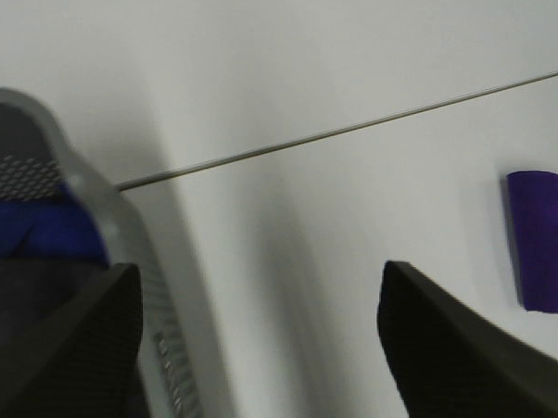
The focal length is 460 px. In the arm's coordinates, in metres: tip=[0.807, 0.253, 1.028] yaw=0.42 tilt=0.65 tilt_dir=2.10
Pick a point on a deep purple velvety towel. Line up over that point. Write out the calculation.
Deep purple velvety towel: pixel (532, 188)
Going straight down, the gripper lands at: (278, 306)
Error right in the image ≈ 0.222 m
Error up in the image ≈ 0.101 m
Image right, in the arm's axes = (cos(yaw), sin(yaw)) = (cos(0.42), sin(0.42)) = (0.913, 0.408)
Image up, in the arm's axes = (-sin(yaw), cos(yaw)) = (-0.408, 0.913)
Move = error right × image right + error up × image up = 0.222 × (0.913, 0.408) + 0.101 × (-0.408, 0.913) = (0.161, 0.183) m
Goal = tip + move = (0.807, 0.253) + (0.161, 0.183) = (0.968, 0.436) m
Distance to move = √(0.161² + 0.183²) = 0.244 m
Already lined up (within 0.02 m)? 0.244 ≥ 0.02, so no
